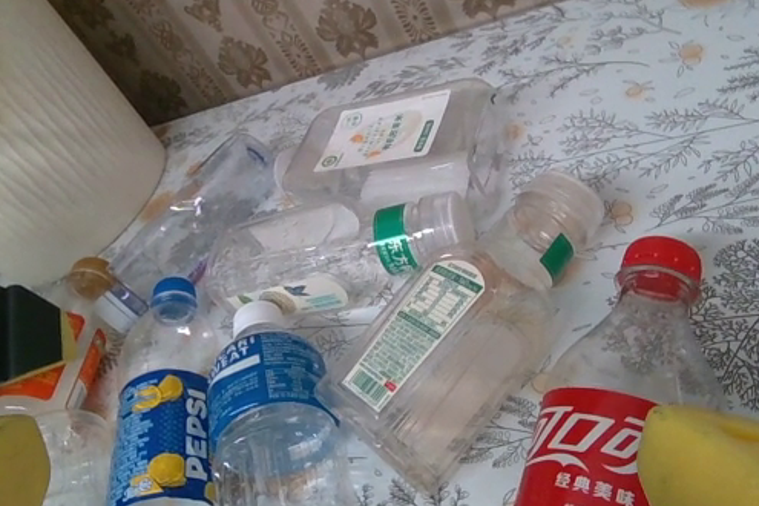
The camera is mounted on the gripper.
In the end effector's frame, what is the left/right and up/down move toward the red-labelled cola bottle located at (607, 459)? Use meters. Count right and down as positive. (+0.085, +0.078)
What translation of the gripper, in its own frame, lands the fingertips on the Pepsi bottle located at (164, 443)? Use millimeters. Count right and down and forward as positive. (-86, +162, +154)
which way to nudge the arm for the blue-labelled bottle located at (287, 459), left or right left
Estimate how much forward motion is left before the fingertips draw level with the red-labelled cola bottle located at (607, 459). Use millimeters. 66
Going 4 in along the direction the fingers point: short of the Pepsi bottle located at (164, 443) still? yes
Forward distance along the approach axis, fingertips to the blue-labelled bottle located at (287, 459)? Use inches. 4.7
